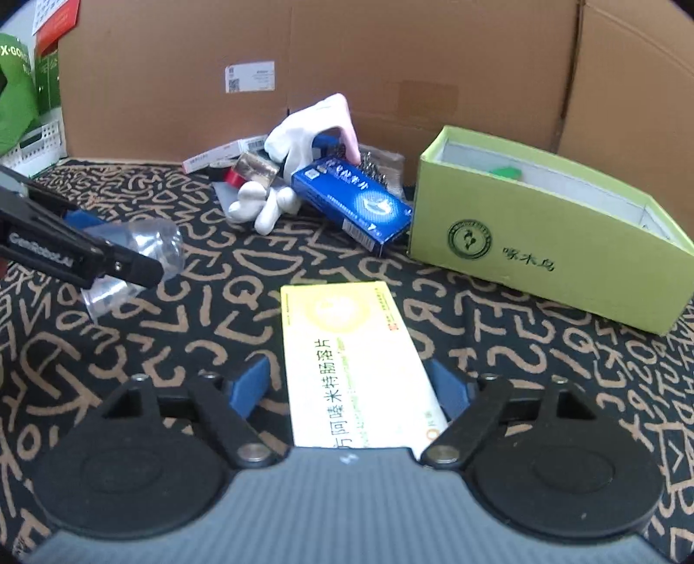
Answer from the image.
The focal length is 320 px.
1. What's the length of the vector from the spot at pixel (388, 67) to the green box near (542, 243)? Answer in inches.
10.8
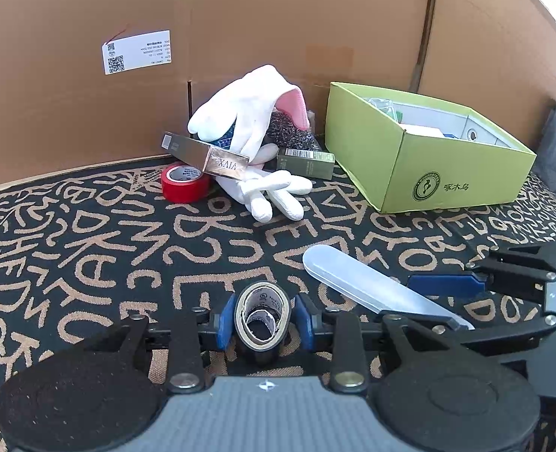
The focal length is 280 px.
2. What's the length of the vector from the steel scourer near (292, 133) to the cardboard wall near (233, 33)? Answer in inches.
5.1
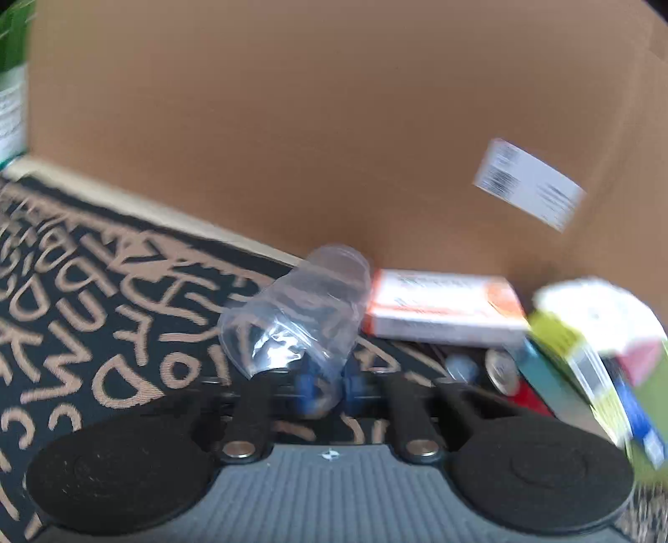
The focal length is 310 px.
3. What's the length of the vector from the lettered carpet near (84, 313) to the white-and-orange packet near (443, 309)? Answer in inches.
9.8
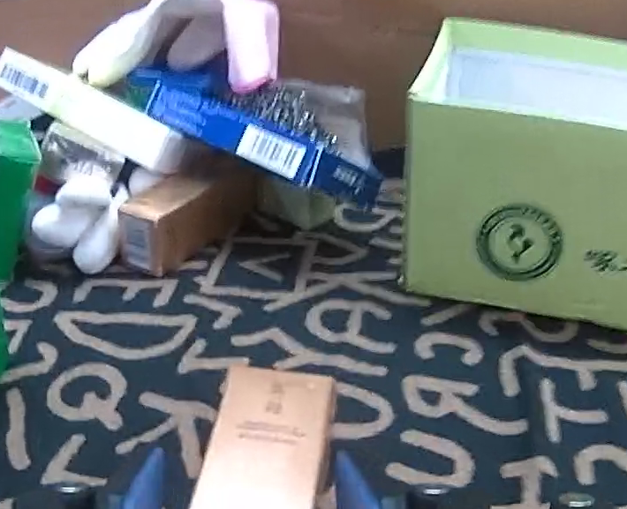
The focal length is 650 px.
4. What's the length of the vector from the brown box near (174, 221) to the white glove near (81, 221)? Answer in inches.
1.7
